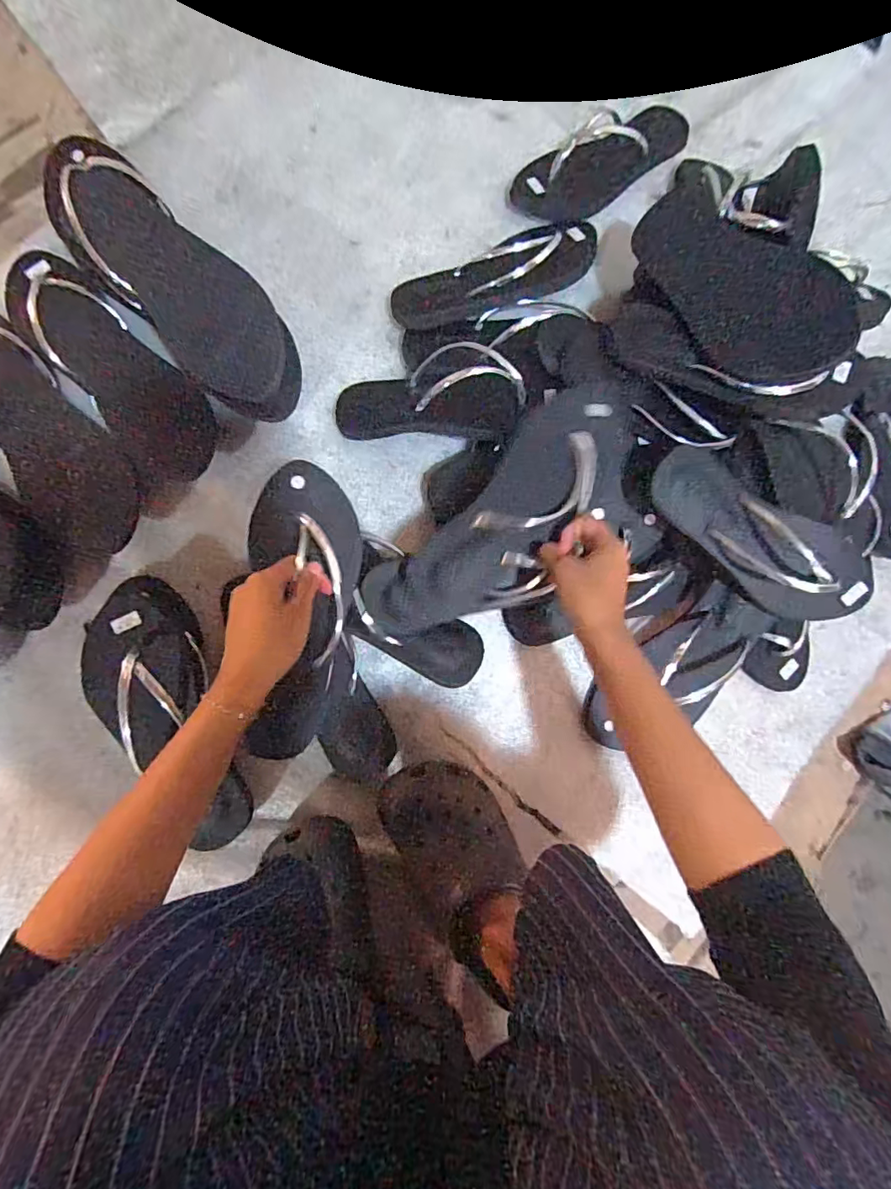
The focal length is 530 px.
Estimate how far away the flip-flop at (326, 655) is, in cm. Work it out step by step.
Opposite edges: (302, 460), (300, 755)
Real span ≈ 26.8 cm
Apparent span = √((302 − 300)² + (755 − 460)²) = 295 px
Depth = focal length × real span / apparent span = 530 × 26.8 / 295 = 48.1 cm
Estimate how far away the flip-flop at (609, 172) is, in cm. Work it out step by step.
Opposite edges: (522, 215), (674, 108)
Real span ≈ 21.3 cm
Apparent span = √((674 − 522)² + (215 − 108)²) = 186 px
Depth = focal length × real span / apparent span = 530 × 21.3 / 186 = 60.7 cm
